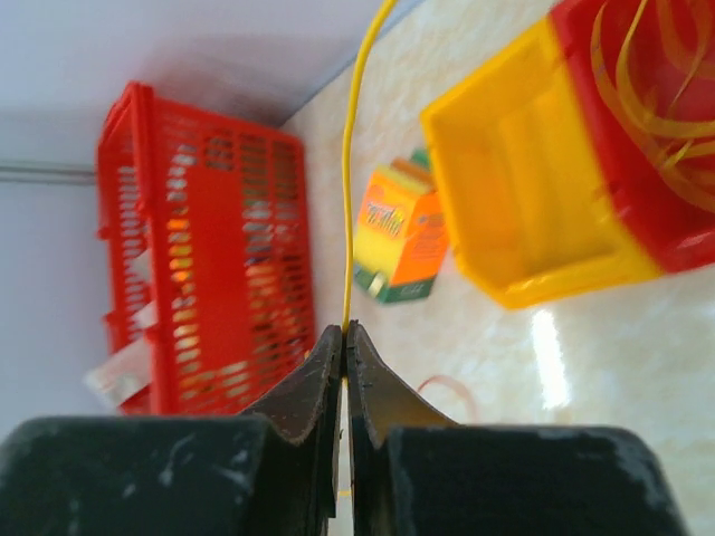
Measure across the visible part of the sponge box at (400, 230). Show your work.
True span: about 14.2 cm
Opposite edges: (400, 159), (400, 300)
Span in the image = 300 - 159 = 141 px
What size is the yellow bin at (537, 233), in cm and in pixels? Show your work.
True span: about 17.7 cm
Opposite edges: (473, 74), (571, 294)
Span in the image = sqrt((571 - 473)^2 + (294 - 74)^2) = 241 px
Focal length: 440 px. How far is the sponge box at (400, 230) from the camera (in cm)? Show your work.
Depth = focal length * true span / span in the image = 440 * 14.2 / 141 = 44.3 cm
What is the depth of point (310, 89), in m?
0.641
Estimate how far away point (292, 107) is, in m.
0.696
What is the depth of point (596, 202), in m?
0.260
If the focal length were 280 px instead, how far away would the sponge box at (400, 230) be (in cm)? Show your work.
Depth = focal length * true span / span in the image = 280 * 14.2 / 141 = 28.2 cm
